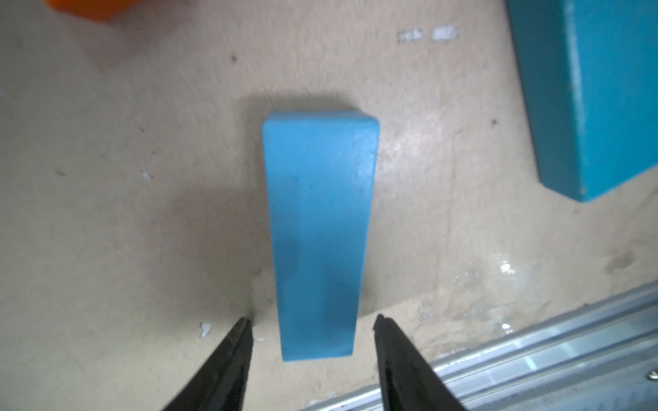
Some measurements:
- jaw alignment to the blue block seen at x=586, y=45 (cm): right by 6, up by 9
